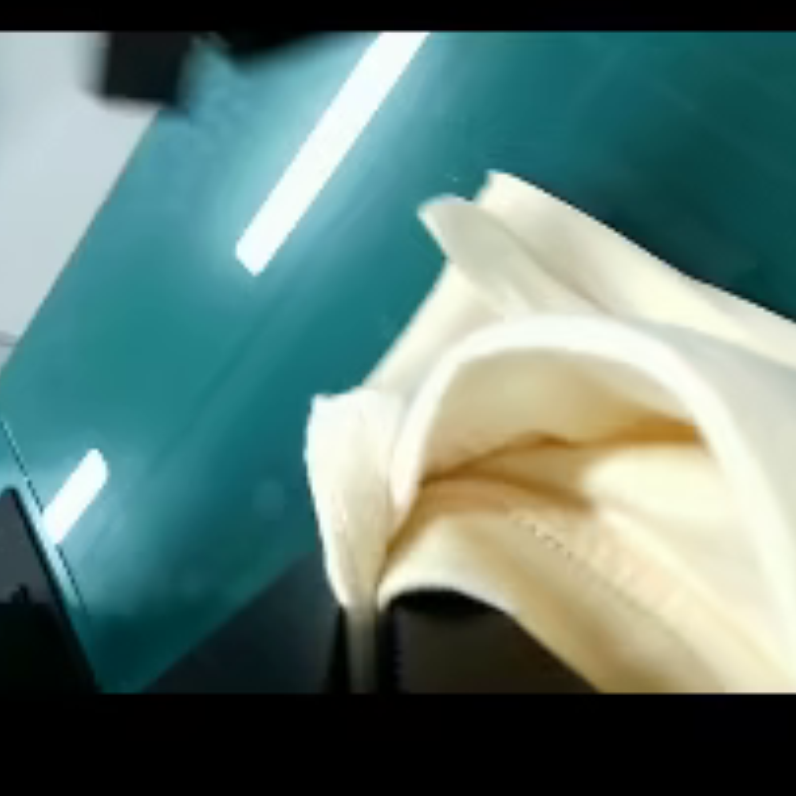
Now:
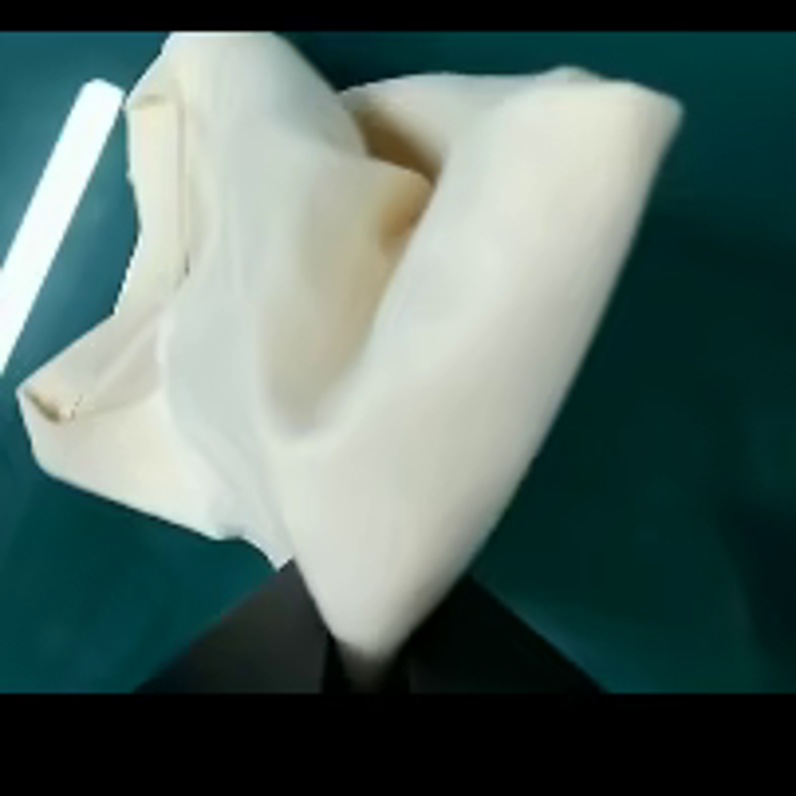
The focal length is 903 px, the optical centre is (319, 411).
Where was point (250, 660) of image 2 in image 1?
on the gripper
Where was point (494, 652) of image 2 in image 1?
on the gripper
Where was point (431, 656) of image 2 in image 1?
on the gripper
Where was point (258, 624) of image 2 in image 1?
on the gripper
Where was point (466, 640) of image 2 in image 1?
on the gripper
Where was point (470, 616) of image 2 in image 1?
on the gripper
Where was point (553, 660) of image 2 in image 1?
on the gripper
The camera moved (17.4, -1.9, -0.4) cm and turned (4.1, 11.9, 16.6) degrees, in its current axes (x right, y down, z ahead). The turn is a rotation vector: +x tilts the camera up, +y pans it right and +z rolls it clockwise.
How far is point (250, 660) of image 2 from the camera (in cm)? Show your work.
Match in image 1: it moves with the camera, so can't triangulate
Estimated depth ≈ 11.2 cm
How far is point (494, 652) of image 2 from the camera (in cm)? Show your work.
Match in image 1: it moves with the camera, so can't triangulate
Estimated depth ≈ 11.3 cm
